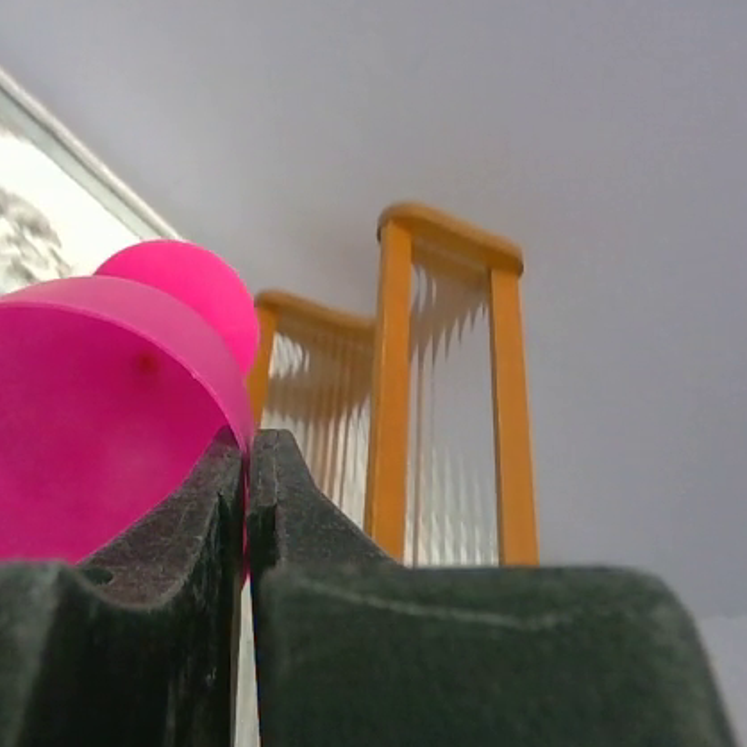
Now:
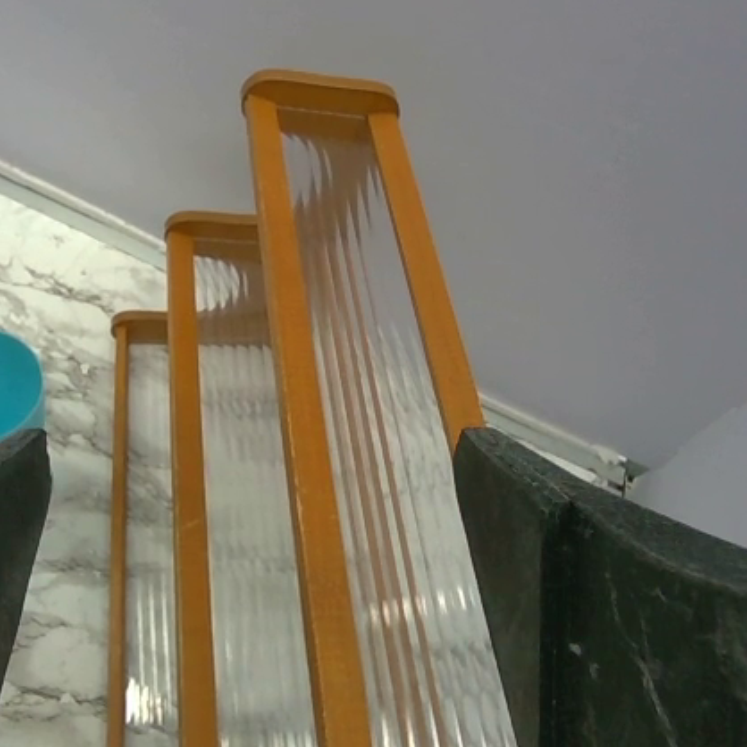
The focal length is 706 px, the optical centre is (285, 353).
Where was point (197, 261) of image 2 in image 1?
[277, 337]
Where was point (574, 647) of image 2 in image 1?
on the gripper
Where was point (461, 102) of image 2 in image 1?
[574, 273]
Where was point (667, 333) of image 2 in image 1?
[685, 531]
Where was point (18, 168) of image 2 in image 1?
[106, 167]
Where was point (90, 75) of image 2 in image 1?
[215, 115]
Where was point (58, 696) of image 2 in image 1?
hidden
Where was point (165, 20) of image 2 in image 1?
[312, 96]
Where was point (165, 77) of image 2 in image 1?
[290, 144]
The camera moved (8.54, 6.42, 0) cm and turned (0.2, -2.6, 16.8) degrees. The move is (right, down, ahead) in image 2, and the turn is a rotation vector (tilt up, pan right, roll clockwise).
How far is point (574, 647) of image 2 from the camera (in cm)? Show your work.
Same point in image 1: it moves with the camera, so can't triangulate
Depth ≈ 9.2 cm
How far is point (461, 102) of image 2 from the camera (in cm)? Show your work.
Same point in image 1: (574, 273)
Lens distortion: small
Corrected for the turn = (574, 273) rotated by (-0.2, 2.6, -16.8) degrees = (575, 188)
Shift in x = 575 - 461 = 114 px
Pixels from centre = 575 - 285 = 290 px
Depth = (focal length · move right - pixels from centre · move ahead) / shift = (706 · 8.54 - 290 · 0) / 114 = (6029.24 - 0) / 114 = 6029.24 / 114 = 52.9 cm
